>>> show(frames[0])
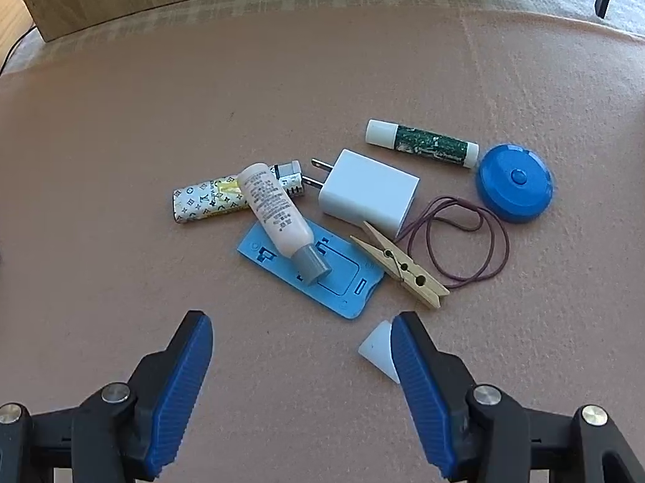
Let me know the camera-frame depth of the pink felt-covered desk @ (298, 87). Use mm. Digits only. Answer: 270
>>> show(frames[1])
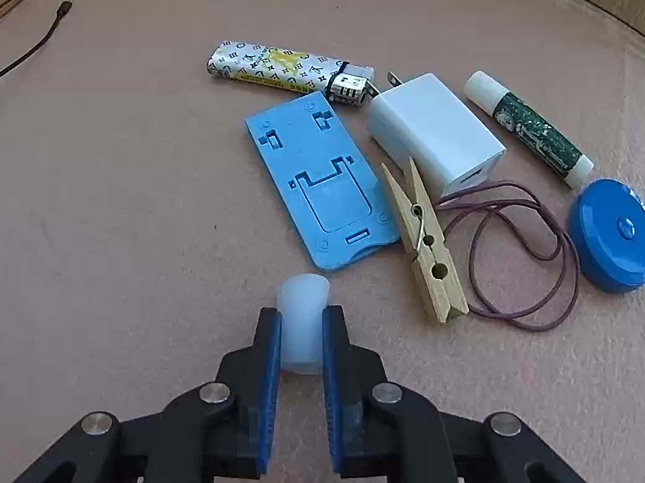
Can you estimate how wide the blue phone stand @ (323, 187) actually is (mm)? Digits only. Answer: 37
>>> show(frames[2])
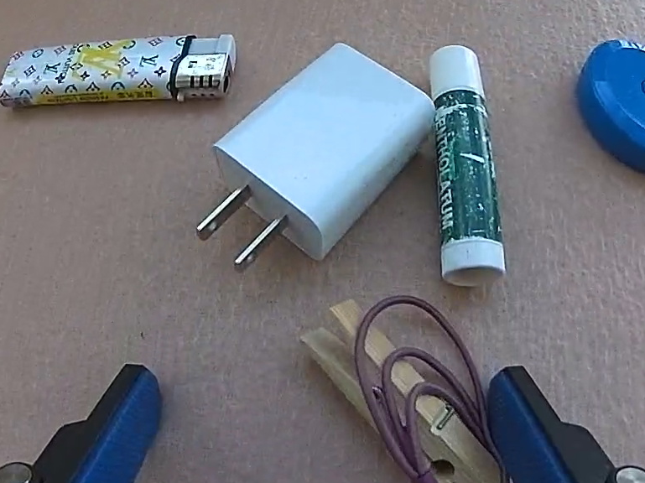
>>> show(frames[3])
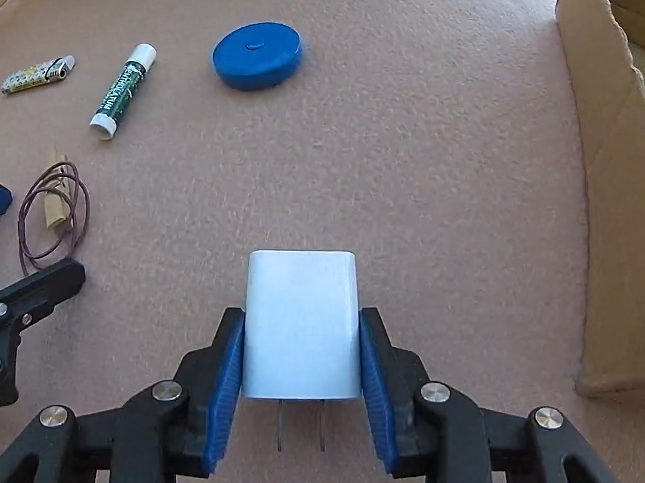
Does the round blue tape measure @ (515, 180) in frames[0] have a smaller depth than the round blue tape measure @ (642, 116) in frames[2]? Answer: no
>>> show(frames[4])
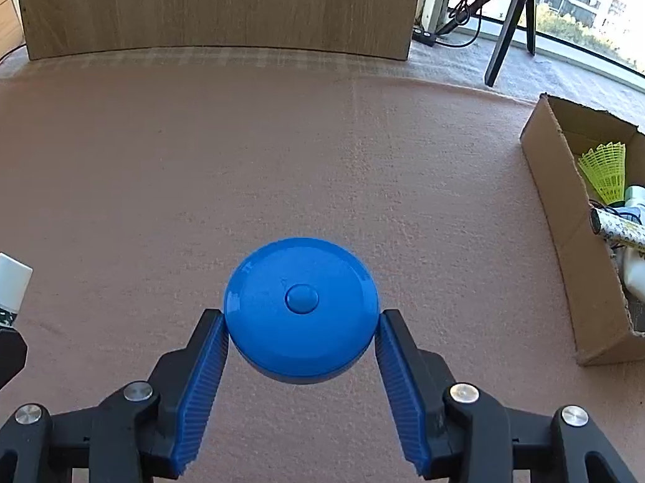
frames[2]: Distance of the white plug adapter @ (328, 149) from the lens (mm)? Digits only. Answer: 118
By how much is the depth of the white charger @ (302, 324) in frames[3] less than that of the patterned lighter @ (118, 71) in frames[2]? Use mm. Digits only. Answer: 38
